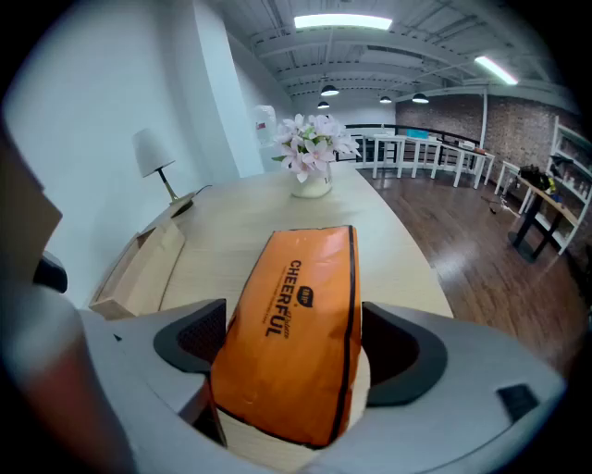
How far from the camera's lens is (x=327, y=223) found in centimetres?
25.3

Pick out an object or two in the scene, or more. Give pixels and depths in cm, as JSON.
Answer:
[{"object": "pack", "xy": [296, 315], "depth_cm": 8.0}]

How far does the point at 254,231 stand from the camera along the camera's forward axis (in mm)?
277

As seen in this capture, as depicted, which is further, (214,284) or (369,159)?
(369,159)

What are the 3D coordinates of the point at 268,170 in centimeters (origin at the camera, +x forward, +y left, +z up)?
(156.3, 31.5, 78.1)

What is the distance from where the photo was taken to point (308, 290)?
3.61 inches

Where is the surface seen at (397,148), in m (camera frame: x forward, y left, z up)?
(2.298, -2.183, 1.872)

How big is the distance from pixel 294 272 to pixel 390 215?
0.239 meters

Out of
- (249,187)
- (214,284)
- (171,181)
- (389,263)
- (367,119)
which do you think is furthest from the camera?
(367,119)

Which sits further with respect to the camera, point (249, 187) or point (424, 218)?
point (424, 218)

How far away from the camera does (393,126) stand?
2046 mm

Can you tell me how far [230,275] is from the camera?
199 mm

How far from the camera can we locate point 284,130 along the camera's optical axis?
268 millimetres

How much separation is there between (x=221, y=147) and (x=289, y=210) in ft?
3.206

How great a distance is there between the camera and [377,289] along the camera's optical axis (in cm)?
14.2

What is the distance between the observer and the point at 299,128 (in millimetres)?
258

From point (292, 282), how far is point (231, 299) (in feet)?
0.391

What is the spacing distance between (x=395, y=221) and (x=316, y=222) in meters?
0.146
